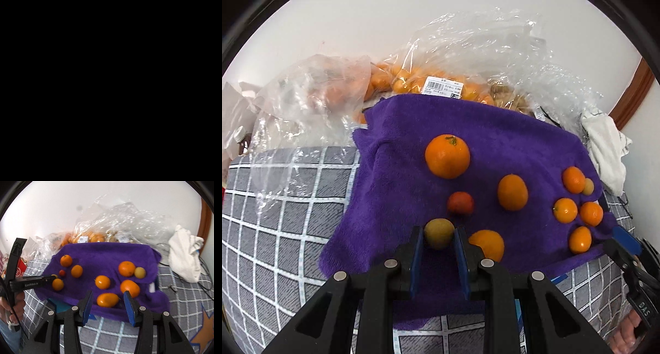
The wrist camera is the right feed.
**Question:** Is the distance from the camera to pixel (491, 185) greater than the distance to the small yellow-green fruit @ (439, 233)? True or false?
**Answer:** True.

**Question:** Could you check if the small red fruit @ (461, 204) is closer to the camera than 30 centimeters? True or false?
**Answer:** True.

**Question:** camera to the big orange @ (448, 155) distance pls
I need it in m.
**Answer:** 0.144 meters.

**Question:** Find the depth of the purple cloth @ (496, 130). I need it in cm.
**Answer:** 21.4 centimeters.

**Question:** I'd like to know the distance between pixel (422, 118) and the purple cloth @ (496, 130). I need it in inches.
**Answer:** 4.1 inches.

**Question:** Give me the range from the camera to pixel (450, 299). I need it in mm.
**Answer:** 89 millimeters.

